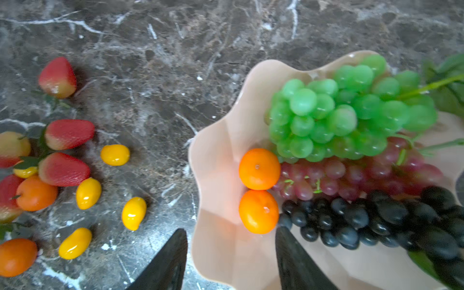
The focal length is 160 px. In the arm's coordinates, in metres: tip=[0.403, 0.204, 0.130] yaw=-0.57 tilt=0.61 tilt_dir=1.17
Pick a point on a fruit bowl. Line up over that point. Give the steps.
Fruit bowl: at (232, 254)
Spot straight below the gripper: (239, 203)
Gap right in the image: about -0.006 m
Gap up in the image: about -0.044 m
Image right, in the arm's axes = (cos(yaw), sin(yaw)) = (cos(-0.57), sin(-0.57)) = (0.842, -0.540)
Image up, in the arm's axes = (-sin(yaw), cos(yaw)) = (0.540, 0.842)
Move = gap right * image right + gap up * image up = -0.006 * (0.842, -0.540) + (-0.044) * (0.540, 0.842) = (-0.029, -0.034) m
Target = tip + move = (0.403, 0.204) + (-0.029, -0.034) = (0.374, 0.170) m
Distance to move = sqrt((-0.029)^2 + (-0.034)^2) = 0.045 m
Already lined up (within 0.02 m)? 0.045 >= 0.02, so no
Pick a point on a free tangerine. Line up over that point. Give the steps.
Free tangerine: at (260, 165)
Spot straight below the gripper: (239, 203)
Gap right in the image: about 0.023 m
Gap up in the image: about 0.038 m
Image right, in the arm's axes = (cos(yaw), sin(yaw)) = (cos(-0.57), sin(-0.57)) = (0.842, -0.540)
Image up, in the arm's axes = (-sin(yaw), cos(yaw)) = (0.540, 0.842)
Move = gap right * image right + gap up * image up = 0.023 * (0.842, -0.540) + 0.038 * (0.540, 0.842) = (0.040, 0.020) m
Target = tip + move = (0.403, 0.204) + (0.040, 0.020) = (0.443, 0.224) m
Distance to move = sqrt(0.040^2 + 0.020^2) = 0.045 m
Already lined up (within 0.02 m)? 0.045 >= 0.02, so no
